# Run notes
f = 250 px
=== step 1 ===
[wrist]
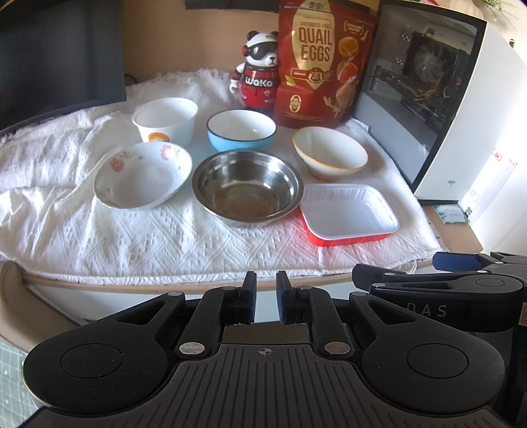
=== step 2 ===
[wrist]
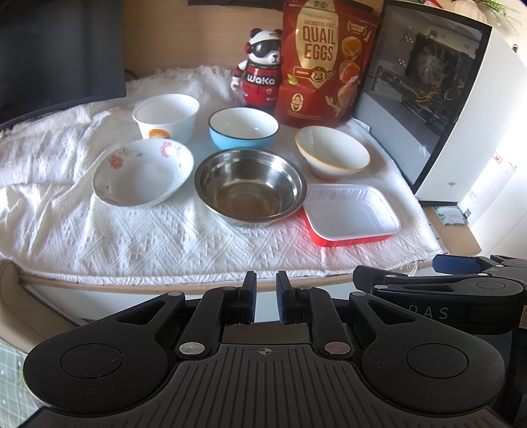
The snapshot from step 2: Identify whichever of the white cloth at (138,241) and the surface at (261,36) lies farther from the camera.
surface at (261,36)

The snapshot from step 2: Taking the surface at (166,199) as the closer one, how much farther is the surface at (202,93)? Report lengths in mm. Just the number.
218

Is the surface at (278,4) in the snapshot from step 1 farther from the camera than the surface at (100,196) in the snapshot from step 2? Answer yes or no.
yes

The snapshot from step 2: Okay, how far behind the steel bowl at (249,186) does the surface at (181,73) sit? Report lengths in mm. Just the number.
118

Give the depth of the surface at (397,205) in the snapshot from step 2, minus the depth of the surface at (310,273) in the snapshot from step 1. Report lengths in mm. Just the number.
122

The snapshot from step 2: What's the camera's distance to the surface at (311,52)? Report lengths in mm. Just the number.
458

